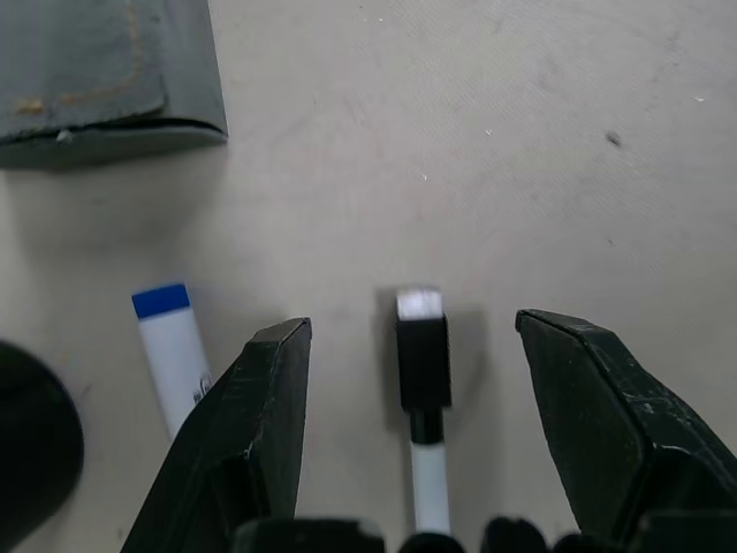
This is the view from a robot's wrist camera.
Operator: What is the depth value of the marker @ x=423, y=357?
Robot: ~11.0 cm
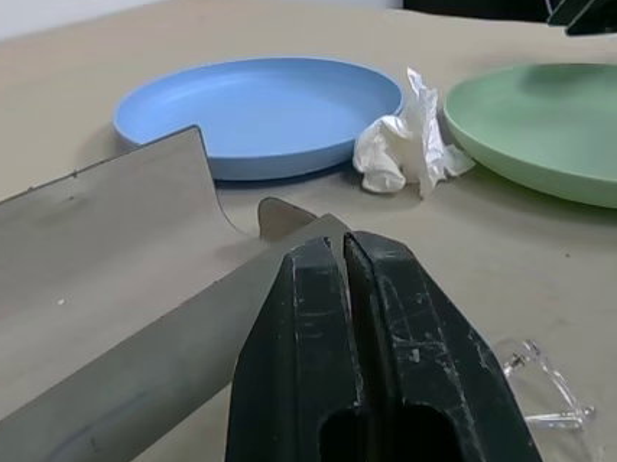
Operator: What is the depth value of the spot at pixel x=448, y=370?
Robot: ~6.7 cm
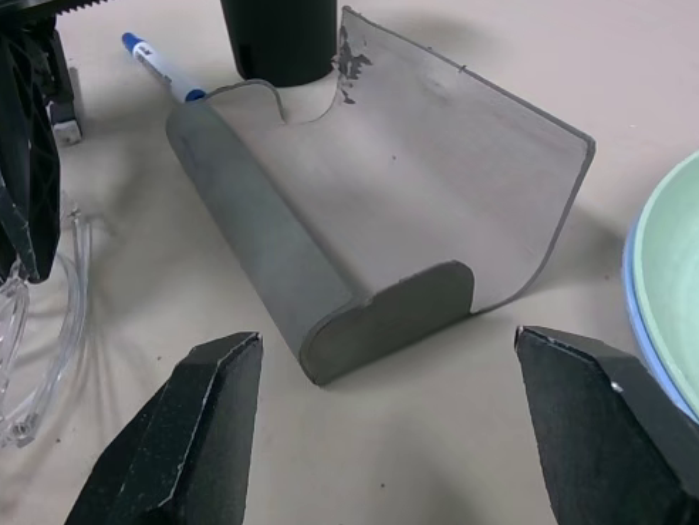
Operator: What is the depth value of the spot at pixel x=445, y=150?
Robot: ~21.5 cm
